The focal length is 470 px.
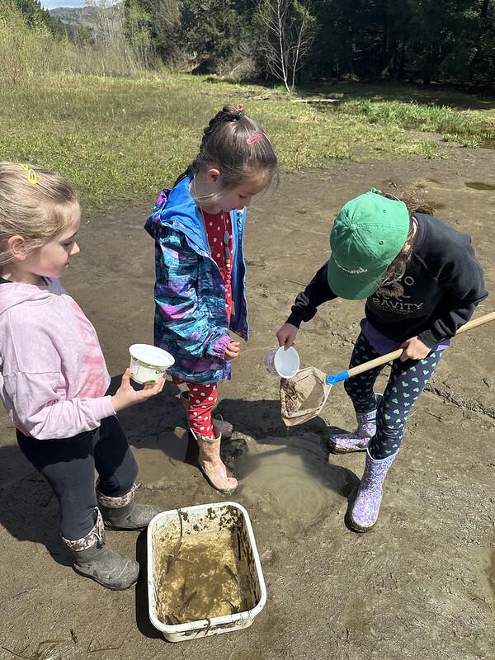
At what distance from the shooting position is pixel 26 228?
1.24 m

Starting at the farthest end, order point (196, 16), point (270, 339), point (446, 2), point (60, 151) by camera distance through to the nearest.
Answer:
point (196, 16) > point (446, 2) > point (60, 151) > point (270, 339)

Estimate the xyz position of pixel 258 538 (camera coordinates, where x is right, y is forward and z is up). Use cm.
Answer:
(5, 214, -96)

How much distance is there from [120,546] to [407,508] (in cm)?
137

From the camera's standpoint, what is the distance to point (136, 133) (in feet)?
31.7

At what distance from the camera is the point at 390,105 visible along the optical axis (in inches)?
588

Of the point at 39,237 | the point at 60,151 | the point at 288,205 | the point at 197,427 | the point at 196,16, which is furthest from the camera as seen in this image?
the point at 196,16

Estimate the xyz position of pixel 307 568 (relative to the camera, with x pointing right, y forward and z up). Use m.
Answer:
(0.26, 2.02, -1.03)

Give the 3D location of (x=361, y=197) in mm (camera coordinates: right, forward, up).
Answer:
(381, 1554, 441)

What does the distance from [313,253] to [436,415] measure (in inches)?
95.1

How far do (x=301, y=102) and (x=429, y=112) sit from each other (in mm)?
6045

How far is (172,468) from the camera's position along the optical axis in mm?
2504

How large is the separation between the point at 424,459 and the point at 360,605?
36.2 inches

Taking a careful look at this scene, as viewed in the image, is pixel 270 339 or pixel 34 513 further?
pixel 270 339

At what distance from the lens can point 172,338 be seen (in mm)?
2023

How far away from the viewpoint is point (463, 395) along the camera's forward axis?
2971 millimetres

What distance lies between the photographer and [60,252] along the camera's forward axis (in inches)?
53.2

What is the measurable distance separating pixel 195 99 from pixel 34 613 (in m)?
16.1

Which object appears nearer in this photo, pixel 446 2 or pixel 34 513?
pixel 34 513

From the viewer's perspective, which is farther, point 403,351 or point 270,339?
point 270,339

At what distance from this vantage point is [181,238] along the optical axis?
1.75m

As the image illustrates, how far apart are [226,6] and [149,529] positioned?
41.9 metres

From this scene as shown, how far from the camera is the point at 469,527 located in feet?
7.20
